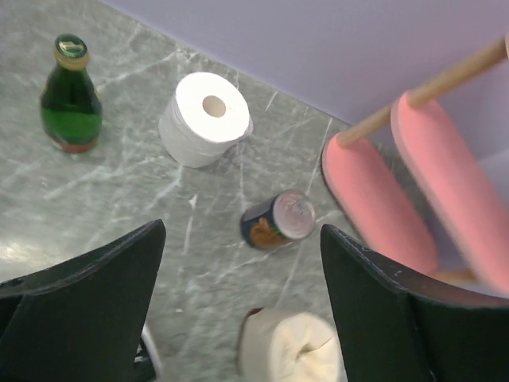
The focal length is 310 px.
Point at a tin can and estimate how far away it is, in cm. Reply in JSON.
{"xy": [280, 220], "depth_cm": 43.2}
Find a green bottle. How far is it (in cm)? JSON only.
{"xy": [71, 109], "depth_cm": 33.9}
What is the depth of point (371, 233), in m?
0.628
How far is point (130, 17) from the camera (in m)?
0.528
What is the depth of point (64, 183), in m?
0.410
